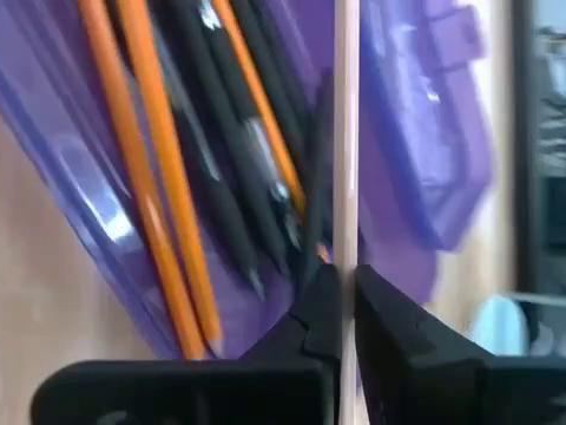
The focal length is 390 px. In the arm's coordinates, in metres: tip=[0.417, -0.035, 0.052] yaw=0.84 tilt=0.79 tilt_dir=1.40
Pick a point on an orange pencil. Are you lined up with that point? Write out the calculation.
Orange pencil: at (104, 45)
Where the gripper would land if lowered straight down: (231, 263)
Error right in the image ≈ -0.049 m
Error up in the image ≈ 0.076 m
Image right, in the arm's axes = (cos(yaw), sin(yaw)) = (cos(0.84), sin(0.84)) = (0.667, 0.745)
Image up, in the arm's axes = (-sin(yaw), cos(yaw)) = (-0.745, 0.667)
Move = error right × image right + error up × image up = -0.049 × (0.667, 0.745) + 0.076 × (-0.745, 0.667) = (-0.089, 0.014) m
Goal = tip + move = (0.417, -0.035) + (-0.089, 0.014) = (0.328, -0.021) m
Distance to move = √((-0.089)² + 0.014²) = 0.090 m
Lined up (within 0.02 m)? 0.090 ≥ 0.02, so no
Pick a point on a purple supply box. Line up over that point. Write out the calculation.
Purple supply box: at (19, 37)
Where the gripper would land if lowered straight down: (231, 263)
Error right in the image ≈ -0.072 m
Error up in the image ≈ 0.074 m
Image right, in the arm's axes = (cos(yaw), sin(yaw)) = (cos(0.84), sin(0.84)) = (0.667, 0.745)
Image up, in the arm's axes = (-sin(yaw), cos(yaw)) = (-0.745, 0.667)
Move = error right × image right + error up × image up = -0.072 × (0.667, 0.745) + 0.074 × (-0.745, 0.667) = (-0.103, -0.004) m
Goal = tip + move = (0.417, -0.035) + (-0.103, -0.004) = (0.314, -0.039) m
Distance to move = √((-0.103)² + (-0.004)²) = 0.103 m
Lined up before moving (within 0.02 m)? 0.103 ≥ 0.02, so no
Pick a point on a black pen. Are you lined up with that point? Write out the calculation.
Black pen: at (216, 105)
Where the gripper would land if lowered straight down: (231, 263)
Error right in the image ≈ -0.010 m
Error up in the image ≈ 0.062 m
Image right, in the arm's axes = (cos(yaw), sin(yaw)) = (cos(0.84), sin(0.84)) = (0.667, 0.745)
Image up, in the arm's axes = (-sin(yaw), cos(yaw)) = (-0.745, 0.667)
Move = error right × image right + error up × image up = -0.010 × (0.667, 0.745) + 0.062 × (-0.745, 0.667) = (-0.053, 0.034) m
Goal = tip + move = (0.417, -0.035) + (-0.053, 0.034) = (0.364, -0.001) m
Distance to move = √((-0.053)² + 0.034²) = 0.063 m
Lined up (within 0.02 m)? 0.063 ≥ 0.02, so no
